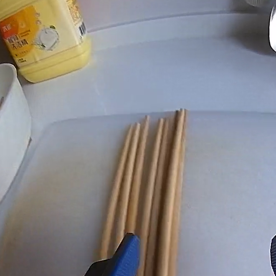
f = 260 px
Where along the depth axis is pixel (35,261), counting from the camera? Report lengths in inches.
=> 7.6
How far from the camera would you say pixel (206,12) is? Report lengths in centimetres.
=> 37.3
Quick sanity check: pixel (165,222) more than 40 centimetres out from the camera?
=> nope
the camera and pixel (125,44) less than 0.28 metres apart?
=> nope
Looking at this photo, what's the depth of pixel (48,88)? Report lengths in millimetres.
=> 411
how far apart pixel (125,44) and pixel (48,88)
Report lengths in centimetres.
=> 15.0
